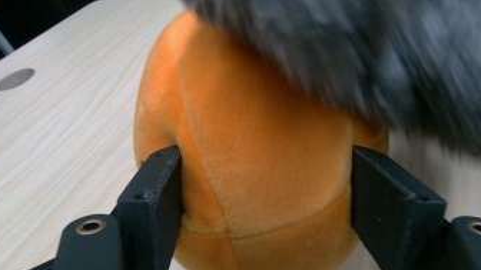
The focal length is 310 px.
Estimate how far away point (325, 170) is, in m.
0.09
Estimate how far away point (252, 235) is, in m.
0.08
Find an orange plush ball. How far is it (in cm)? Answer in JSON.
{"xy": [249, 183], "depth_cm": 8.3}
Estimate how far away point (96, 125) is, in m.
0.29
